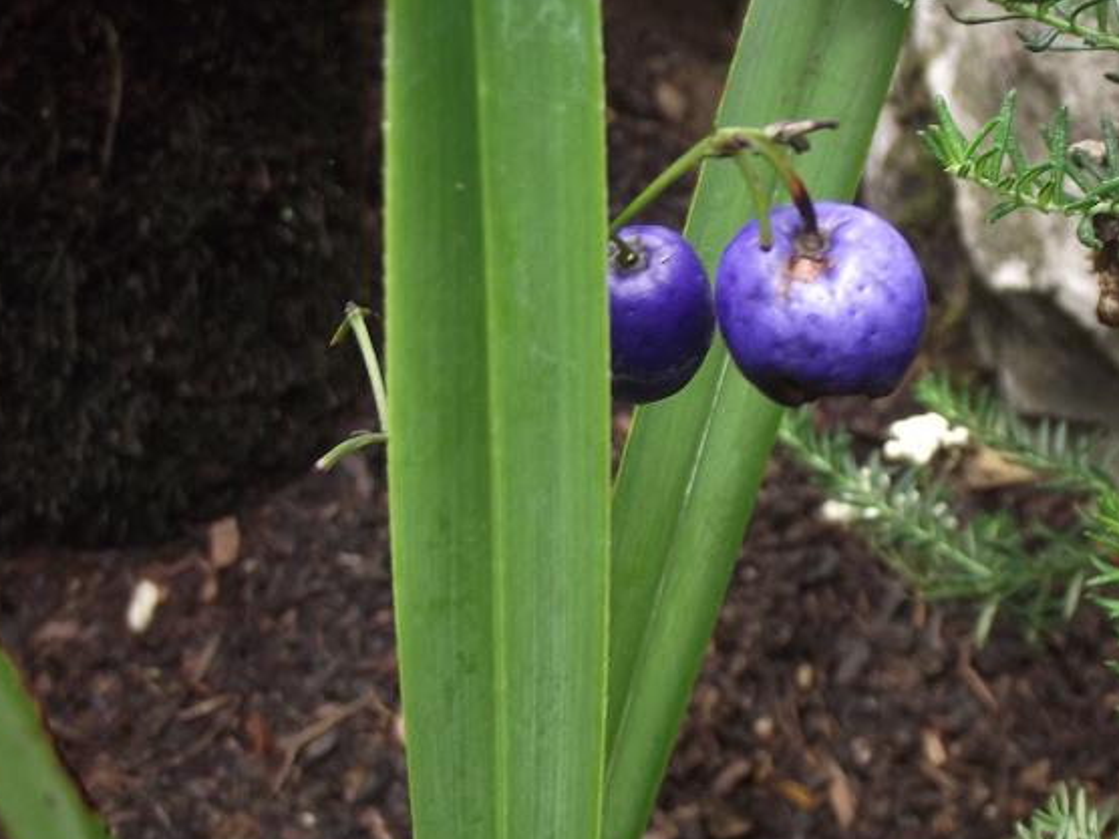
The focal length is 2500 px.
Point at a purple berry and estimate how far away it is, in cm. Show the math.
Position in the image: (822, 304)
Edges: (715, 302), (926, 306)
Span in the image = √((926 - 715)² + (306 - 302)²) = 211 px
Real span ≈ 1.4 cm
Depth = focal length × real span / span in the image = 2500 × 1.4 / 211 = 16.6 cm
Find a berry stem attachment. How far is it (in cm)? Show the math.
Position in the image: (733, 147)
Edges: (610, 222), (836, 125)
Span in the image = √((836 - 610)² + (222 - 125)²) = 246 px
Real span ≈ 1.6 cm
Depth = focal length × real span / span in the image = 2500 × 1.6 / 246 = 16.3 cm
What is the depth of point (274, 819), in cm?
31.0
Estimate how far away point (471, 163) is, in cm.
16.7
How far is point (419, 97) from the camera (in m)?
0.163
